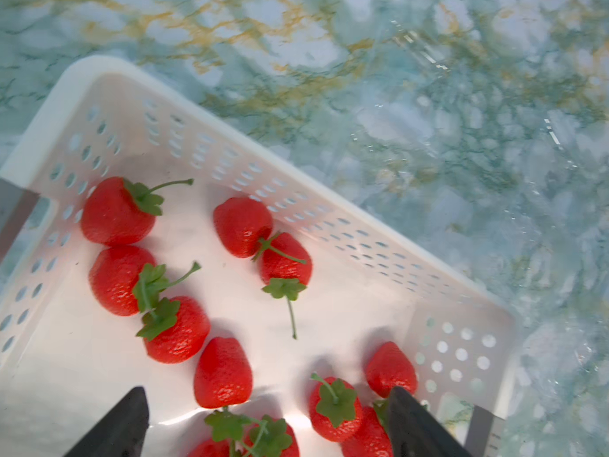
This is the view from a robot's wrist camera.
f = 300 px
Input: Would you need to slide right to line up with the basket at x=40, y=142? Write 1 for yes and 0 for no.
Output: 0
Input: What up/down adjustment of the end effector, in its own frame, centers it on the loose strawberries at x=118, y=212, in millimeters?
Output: 21 millimeters up.
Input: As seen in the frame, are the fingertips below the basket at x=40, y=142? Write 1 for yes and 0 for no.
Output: 1.
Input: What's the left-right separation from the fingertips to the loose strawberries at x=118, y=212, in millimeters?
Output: 84 millimeters left.
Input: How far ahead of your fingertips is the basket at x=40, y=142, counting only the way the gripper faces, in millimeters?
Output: 61 millimeters.
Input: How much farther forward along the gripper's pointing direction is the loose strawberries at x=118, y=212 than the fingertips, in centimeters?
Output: 9.9 centimeters.
